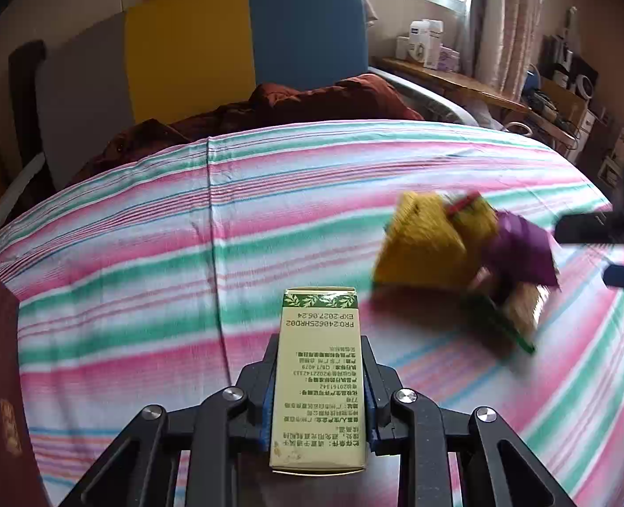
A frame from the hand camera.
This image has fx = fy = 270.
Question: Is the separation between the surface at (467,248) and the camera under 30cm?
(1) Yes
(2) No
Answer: (1)

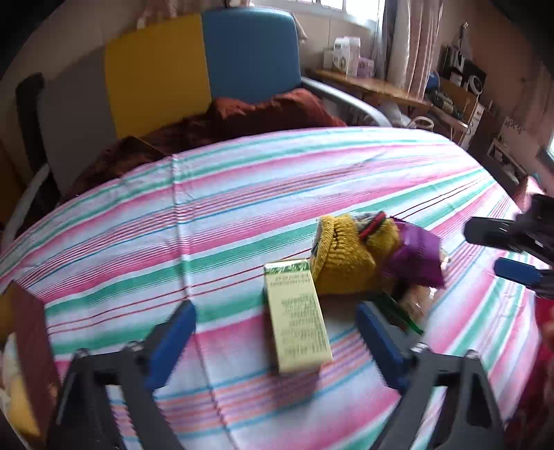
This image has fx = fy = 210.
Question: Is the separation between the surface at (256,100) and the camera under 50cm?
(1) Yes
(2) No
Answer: (2)

